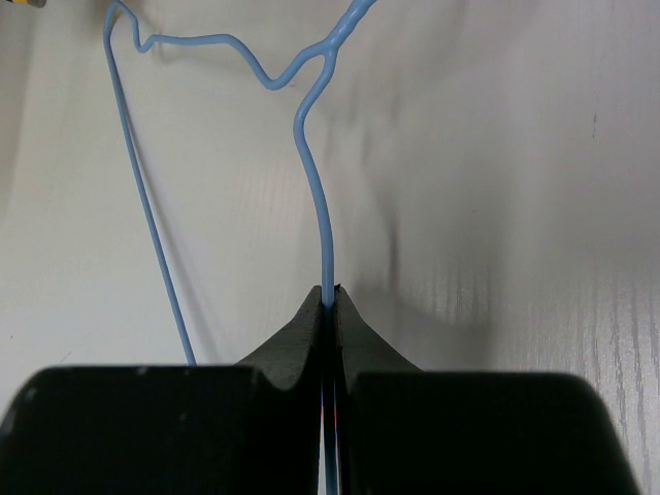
**Where along the depth axis is pixel <86, 252>, counting from the camera? Report lengths in metres. Just the number.**
0.251

**what is distance of pixel <77, 251> to the camera
Report lengths in metres. Just the number.**
0.255

**how far away is pixel <159, 304> from the camera in this shot
Report lengths in metres. Just the number.**
0.219

**Determine whether pixel <193, 251> is located at a distance greater than 0.43 m from the camera. True or false?**
False.

**Which one is farther, camera-wise: pixel <394, 51> or pixel <590, 308>?**
pixel <394, 51>

**the depth at pixel <294, 302>? Report lengths in metres. Just the number.**
0.185

**how far apart pixel <77, 251> and pixel <294, 302>
Report lengths in metres. Just the number.**
0.163

